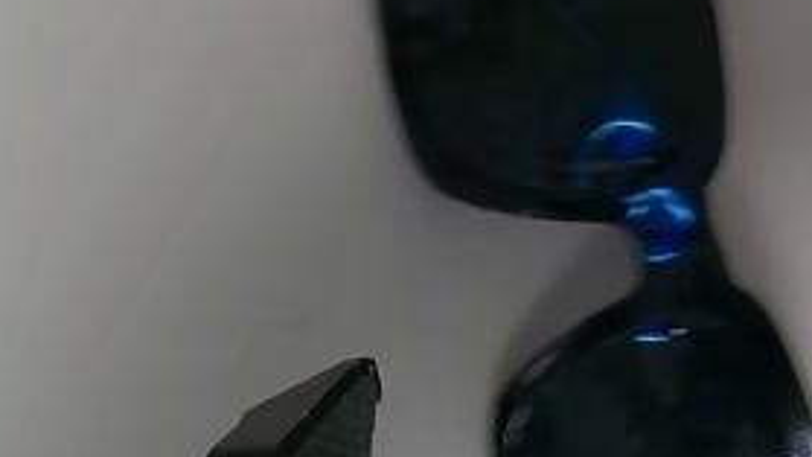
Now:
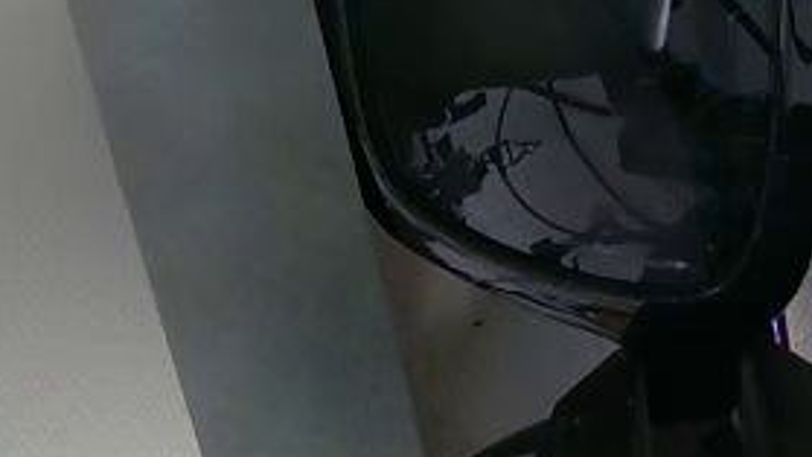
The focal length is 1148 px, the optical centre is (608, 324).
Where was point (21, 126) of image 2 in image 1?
out of view
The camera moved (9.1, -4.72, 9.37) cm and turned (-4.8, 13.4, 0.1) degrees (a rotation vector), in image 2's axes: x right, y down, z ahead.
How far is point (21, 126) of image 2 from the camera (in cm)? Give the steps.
In image 1: out of view, so can't triangulate
Depth by eye ≈ 13.0 cm
